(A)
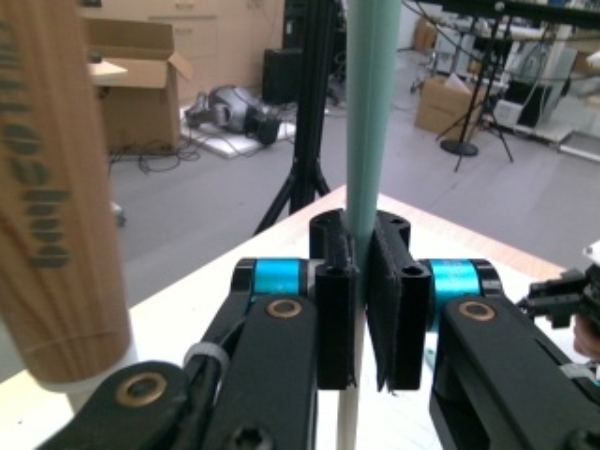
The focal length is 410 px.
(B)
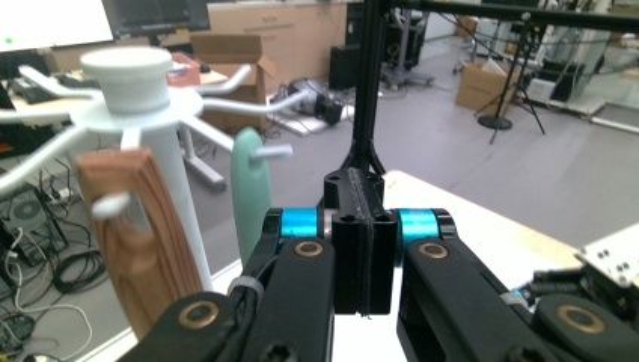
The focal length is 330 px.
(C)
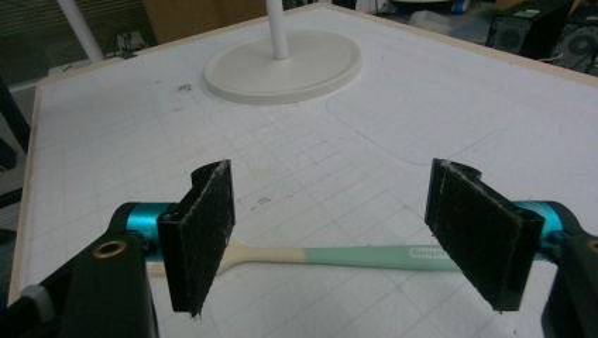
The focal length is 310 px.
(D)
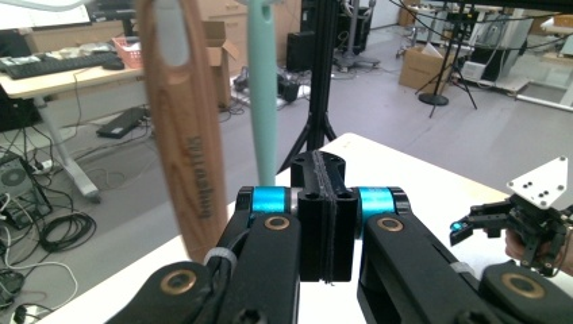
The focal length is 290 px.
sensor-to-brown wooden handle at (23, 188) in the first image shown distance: 6.2 centimeters
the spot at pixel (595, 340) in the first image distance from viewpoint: 38.3 centimeters
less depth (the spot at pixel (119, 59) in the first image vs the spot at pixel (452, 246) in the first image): the spot at pixel (452, 246) in the first image
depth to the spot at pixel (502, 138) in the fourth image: 221.5 centimeters
